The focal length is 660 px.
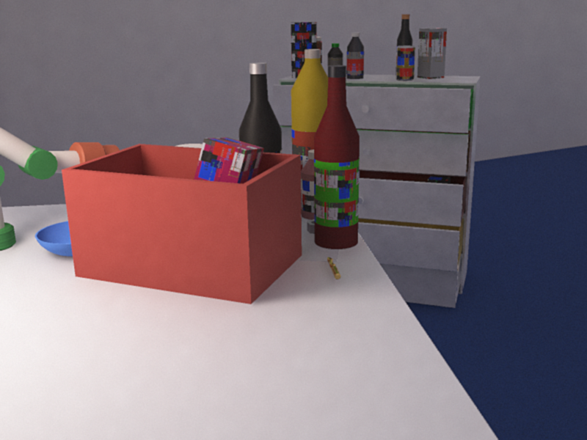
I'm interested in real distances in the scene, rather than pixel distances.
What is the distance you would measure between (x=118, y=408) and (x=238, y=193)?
0.317 meters

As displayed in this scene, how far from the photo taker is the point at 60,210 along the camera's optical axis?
1.358 metres

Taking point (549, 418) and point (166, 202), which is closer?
point (166, 202)

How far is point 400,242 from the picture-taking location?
2.369 m

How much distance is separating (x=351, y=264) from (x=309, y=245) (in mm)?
111

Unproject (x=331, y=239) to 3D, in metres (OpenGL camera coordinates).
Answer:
(0.064, -0.033, -1.113)

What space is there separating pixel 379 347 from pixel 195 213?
0.309 metres

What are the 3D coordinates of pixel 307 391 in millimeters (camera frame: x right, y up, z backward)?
(15, -184, -708)

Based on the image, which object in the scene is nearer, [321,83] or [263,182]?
[263,182]

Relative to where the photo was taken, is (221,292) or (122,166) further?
(122,166)

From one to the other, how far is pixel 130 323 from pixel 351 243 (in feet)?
1.362

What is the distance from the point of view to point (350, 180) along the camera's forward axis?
3.561ft

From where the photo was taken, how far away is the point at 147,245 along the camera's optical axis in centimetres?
95.2

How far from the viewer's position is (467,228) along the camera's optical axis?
2.514 m

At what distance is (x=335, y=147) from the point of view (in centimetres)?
106.2

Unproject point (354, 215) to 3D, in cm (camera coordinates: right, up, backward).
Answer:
(10.3, 0.7, -111.3)

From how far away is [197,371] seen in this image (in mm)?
750

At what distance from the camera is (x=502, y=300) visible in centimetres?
249.6

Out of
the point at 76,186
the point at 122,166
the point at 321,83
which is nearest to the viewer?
the point at 76,186

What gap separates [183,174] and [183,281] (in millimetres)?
240

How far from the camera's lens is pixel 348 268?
1.038 m

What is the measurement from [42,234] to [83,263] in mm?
170

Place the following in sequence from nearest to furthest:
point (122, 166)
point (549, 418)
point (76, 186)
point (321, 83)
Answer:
point (76, 186) → point (122, 166) → point (321, 83) → point (549, 418)
